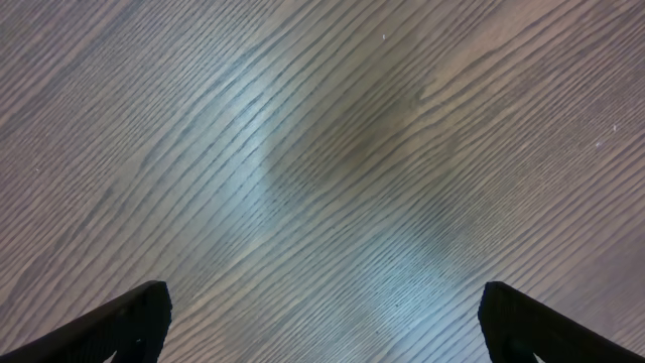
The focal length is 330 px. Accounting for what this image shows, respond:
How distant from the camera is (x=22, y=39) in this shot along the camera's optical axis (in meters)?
0.248

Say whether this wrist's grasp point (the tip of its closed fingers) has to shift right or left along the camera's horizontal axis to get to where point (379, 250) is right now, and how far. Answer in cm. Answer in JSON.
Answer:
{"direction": "right", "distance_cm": 5.5}

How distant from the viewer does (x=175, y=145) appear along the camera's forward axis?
0.270 meters

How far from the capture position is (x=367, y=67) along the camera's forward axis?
0.266m

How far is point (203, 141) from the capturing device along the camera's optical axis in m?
0.271

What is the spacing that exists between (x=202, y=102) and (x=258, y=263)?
147 mm

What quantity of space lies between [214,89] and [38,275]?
0.749 feet

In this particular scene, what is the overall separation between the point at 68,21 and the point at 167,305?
26.3cm

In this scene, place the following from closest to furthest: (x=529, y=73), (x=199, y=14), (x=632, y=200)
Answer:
(x=199, y=14)
(x=529, y=73)
(x=632, y=200)

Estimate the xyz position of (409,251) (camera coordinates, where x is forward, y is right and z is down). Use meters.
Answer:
(0.300, 0.083, 0.065)

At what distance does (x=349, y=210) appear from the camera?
28.9 cm

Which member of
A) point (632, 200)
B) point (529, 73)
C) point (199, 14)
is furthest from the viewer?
point (632, 200)

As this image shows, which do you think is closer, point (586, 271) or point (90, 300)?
point (90, 300)

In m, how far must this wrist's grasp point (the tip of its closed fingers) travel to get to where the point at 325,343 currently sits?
0.251

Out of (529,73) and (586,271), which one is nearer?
(529,73)

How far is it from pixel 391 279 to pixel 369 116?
0.498ft

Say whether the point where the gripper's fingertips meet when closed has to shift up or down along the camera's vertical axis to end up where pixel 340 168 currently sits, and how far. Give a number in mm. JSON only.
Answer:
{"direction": "up", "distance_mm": 45}

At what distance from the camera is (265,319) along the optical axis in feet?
1.004

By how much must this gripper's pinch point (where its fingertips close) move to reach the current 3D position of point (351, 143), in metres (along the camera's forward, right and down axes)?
(0.183, 0.027, -0.066)

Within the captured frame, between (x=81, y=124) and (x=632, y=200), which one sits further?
(x=632, y=200)

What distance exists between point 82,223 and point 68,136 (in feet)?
0.244

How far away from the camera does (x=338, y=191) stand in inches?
11.23

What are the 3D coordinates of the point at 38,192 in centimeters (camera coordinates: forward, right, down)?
(27.2, -23.6, 1.0)

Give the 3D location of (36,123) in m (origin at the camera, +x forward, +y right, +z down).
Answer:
(0.261, -0.228, -0.046)

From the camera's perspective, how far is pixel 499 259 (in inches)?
12.07

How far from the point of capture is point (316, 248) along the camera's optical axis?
0.295m

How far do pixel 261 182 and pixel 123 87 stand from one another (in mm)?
133
